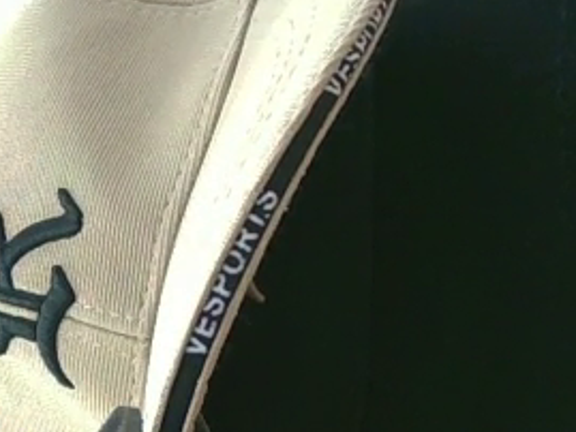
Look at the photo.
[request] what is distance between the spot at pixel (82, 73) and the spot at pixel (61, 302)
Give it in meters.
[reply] 0.061 m
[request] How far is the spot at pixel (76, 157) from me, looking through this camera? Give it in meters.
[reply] 0.198 m
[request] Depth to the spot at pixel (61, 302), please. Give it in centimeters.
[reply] 18.6 cm
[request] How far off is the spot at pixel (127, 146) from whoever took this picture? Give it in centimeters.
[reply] 19.5 cm
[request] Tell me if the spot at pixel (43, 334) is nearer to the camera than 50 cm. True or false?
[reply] true
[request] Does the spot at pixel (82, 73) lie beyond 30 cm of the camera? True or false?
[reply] false
